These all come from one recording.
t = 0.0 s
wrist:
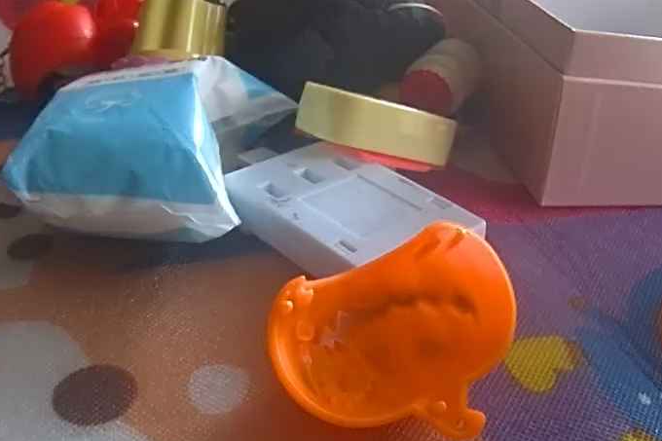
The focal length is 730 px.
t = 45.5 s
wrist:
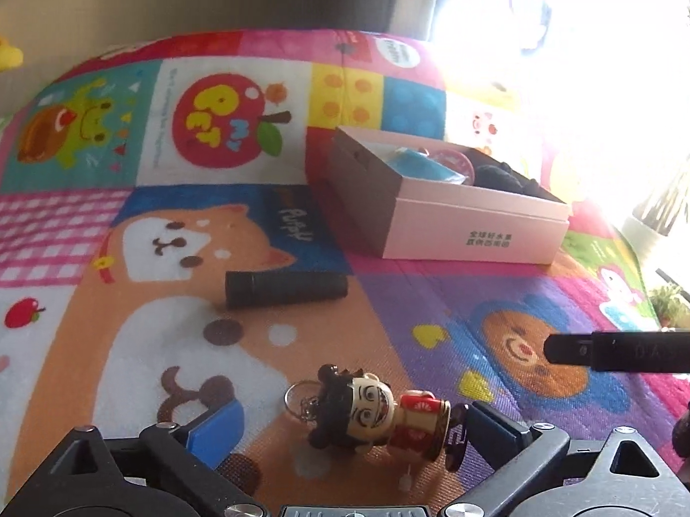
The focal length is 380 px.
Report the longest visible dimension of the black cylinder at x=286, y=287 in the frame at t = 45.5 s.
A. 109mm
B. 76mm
B

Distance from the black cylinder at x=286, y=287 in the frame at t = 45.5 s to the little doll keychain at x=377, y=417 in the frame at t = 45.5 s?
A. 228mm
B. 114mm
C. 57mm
B

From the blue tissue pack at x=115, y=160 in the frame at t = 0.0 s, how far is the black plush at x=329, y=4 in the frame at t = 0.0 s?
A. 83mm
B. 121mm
B

